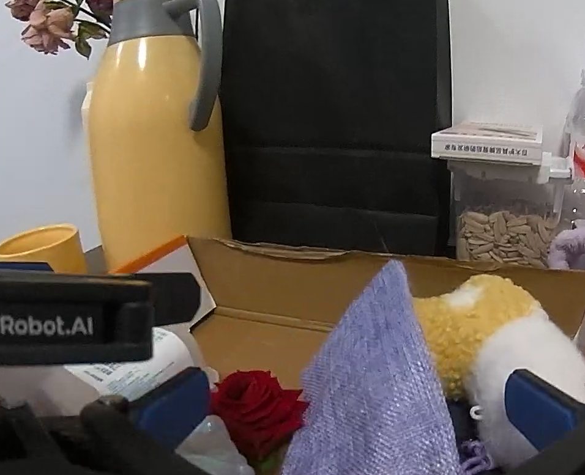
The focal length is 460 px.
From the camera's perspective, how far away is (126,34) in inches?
14.85

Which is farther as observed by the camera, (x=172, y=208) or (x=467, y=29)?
(x=467, y=29)

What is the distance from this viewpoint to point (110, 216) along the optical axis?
1.349 feet

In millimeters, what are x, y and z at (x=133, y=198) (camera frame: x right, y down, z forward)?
(-145, -36, 395)

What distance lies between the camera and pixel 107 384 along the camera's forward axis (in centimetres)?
20.3

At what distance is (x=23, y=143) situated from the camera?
2.894 feet

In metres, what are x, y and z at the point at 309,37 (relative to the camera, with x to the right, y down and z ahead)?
(0.012, -0.210, 0.447)

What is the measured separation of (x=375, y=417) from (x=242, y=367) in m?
0.15

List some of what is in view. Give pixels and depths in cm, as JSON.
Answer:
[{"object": "upright purple pouch", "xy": [383, 398], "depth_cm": 17.4}]

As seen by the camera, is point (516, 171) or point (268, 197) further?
point (268, 197)

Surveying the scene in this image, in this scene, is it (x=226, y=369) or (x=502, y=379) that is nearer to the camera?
(x=502, y=379)

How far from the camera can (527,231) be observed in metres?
0.38

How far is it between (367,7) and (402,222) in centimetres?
22.0

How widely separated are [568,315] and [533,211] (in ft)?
0.46

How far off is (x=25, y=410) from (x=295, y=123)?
1.421ft

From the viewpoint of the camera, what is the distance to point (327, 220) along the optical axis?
482mm

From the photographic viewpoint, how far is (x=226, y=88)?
0.51 metres

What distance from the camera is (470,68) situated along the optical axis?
471 millimetres
